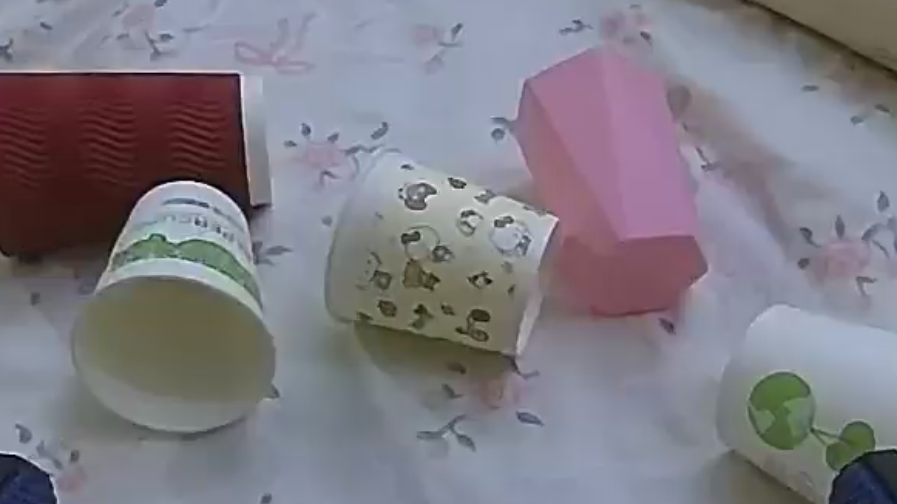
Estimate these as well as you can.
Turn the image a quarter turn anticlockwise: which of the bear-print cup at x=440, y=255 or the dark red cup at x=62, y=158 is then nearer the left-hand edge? the dark red cup
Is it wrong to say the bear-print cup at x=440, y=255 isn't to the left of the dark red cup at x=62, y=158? no
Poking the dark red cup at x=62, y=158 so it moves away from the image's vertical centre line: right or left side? right
